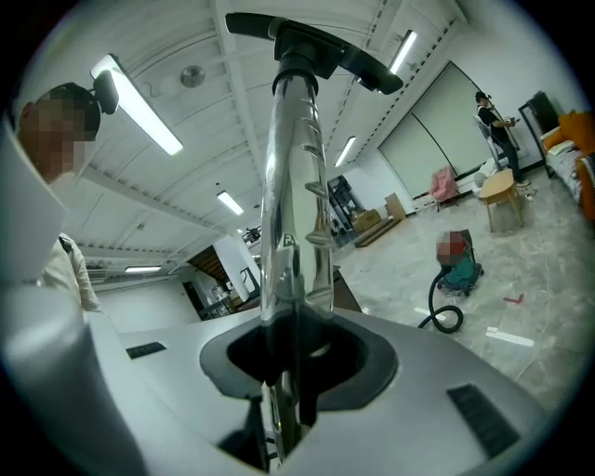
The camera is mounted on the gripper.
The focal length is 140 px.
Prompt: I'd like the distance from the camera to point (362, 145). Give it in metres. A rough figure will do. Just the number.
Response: 4.05

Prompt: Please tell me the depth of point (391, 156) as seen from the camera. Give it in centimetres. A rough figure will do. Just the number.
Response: 375

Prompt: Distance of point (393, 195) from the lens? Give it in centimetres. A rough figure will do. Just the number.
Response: 431

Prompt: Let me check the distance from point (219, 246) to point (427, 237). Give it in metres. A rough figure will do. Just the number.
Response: 5.55

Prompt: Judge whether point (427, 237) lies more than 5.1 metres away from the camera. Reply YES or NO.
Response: NO

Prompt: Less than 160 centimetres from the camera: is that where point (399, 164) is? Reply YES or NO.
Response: NO

